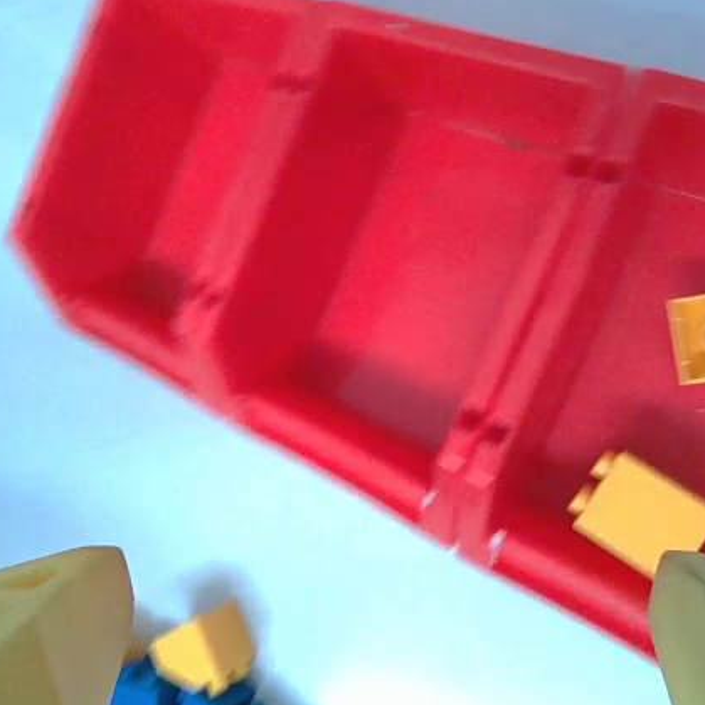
Question: Starting from the centre of the picture, which direction leads away from the blue brick at pixel column 143, row 699, left or right?
Answer: right

Question: Would you be wrong to say the yellow brick at pixel column 204, row 655 is in neither the centre nor the right of the picture?
Answer: no

Question: If a tool sits on the left side of the blue brick at pixel column 143, row 699 in the camera's view and pushes it sideways, will the blue brick at pixel column 143, row 699 move away from the gripper?
Answer: no

